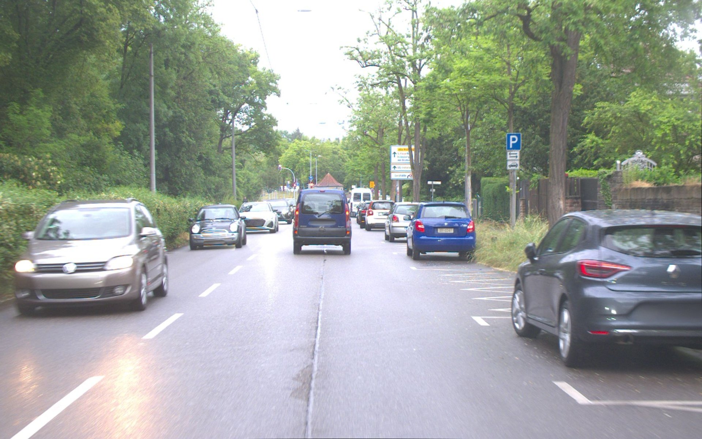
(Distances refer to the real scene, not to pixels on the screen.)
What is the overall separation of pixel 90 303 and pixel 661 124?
27950mm

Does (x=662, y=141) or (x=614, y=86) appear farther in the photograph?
(x=614, y=86)

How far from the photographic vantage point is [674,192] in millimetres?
30551

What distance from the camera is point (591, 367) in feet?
37.2

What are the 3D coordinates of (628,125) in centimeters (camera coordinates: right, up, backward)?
(961, 305, -4302)

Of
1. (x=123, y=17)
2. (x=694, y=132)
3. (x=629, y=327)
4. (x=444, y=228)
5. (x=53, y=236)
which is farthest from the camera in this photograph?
(x=123, y=17)

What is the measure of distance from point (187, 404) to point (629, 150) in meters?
34.1

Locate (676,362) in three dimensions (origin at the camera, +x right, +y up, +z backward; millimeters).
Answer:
(2946, -1315, -11251)

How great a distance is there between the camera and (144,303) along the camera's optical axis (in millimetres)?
17743

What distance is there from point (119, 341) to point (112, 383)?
3124 mm

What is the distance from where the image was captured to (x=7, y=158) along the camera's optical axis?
147ft

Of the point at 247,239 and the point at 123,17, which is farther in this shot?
the point at 123,17

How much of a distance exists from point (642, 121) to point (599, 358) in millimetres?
32085

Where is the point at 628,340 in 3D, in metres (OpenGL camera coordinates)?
(2.44, -1.09, -10.94)

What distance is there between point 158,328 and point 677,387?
21.6ft

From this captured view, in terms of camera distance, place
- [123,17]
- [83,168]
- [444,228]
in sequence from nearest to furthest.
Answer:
[444,228] < [123,17] < [83,168]

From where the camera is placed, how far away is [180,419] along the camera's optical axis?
8.74 meters

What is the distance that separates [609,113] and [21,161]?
2082cm

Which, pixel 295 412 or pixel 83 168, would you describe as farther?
pixel 83 168

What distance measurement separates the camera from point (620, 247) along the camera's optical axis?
11.0m

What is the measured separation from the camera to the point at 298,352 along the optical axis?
1243cm

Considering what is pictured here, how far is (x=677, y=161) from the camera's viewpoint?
131 feet

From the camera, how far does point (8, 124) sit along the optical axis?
51.5m
